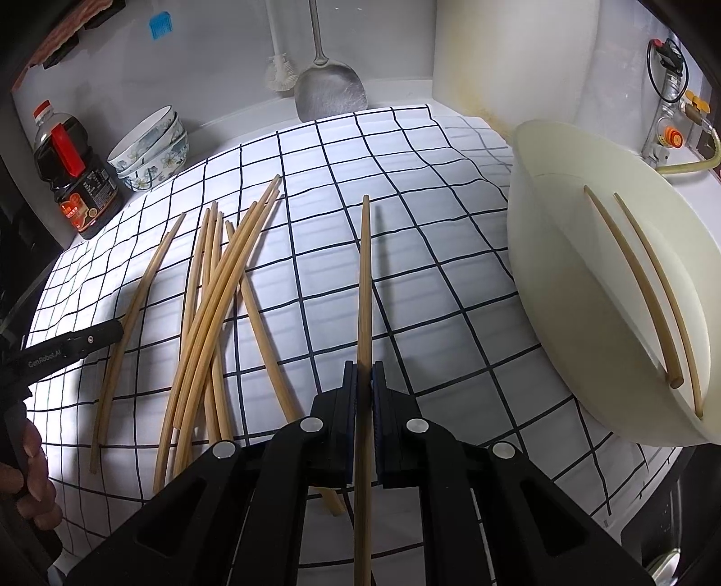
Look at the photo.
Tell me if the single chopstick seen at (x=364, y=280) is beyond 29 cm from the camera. No
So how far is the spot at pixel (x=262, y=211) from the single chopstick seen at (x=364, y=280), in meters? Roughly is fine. About 0.13 m
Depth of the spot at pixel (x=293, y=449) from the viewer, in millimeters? About 68 mm
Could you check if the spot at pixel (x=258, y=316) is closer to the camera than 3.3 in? No
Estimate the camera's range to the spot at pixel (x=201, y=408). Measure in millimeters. About 141 mm
